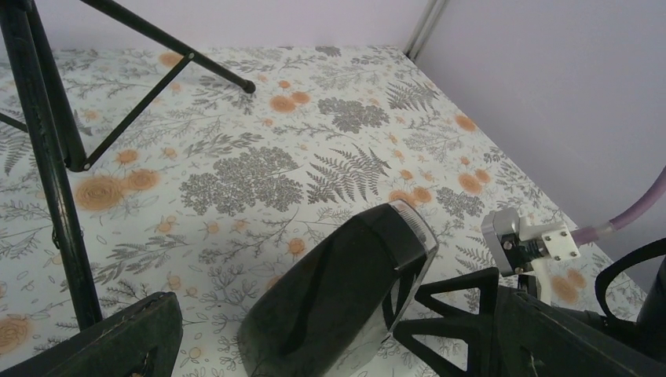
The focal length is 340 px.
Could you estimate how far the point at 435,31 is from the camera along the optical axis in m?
0.77

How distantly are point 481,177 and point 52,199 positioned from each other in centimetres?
55.8

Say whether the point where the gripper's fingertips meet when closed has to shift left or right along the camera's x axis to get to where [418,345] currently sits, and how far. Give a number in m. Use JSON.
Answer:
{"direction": "right", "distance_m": 0.065}

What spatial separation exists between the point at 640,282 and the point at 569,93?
1.074 ft

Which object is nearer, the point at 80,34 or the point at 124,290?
the point at 124,290

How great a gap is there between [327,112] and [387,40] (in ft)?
1.10

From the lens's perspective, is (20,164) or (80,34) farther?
(80,34)

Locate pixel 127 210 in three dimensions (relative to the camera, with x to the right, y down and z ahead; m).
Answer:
(-0.213, 0.024, 0.348)

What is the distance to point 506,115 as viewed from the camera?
0.68 meters

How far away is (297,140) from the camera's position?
0.49m

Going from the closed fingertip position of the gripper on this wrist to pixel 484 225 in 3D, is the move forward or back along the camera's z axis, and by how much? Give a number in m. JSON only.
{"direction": "forward", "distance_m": 0.154}

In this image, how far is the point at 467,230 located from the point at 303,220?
0.783ft

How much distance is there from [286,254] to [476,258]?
25.6 centimetres

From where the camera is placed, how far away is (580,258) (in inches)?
20.29

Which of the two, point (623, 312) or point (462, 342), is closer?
point (462, 342)

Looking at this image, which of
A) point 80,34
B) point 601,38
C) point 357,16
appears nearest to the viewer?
point 80,34

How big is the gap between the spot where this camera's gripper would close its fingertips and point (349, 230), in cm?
9.3

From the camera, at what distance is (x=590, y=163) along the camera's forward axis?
584 mm

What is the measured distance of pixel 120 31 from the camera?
48.3 cm

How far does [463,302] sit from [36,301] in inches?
16.51

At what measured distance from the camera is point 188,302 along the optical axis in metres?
0.31

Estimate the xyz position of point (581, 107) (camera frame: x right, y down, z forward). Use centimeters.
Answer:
(42.4, -13.6, 57.7)

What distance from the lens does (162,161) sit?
398 millimetres

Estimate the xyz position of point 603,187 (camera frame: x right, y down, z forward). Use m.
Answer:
(0.462, 0.000, 0.577)

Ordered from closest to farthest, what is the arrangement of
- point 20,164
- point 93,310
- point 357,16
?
1. point 93,310
2. point 20,164
3. point 357,16

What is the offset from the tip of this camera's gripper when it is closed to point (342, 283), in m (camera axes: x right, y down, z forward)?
(0.002, 0.017, 0.088)

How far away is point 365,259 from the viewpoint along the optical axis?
180 millimetres
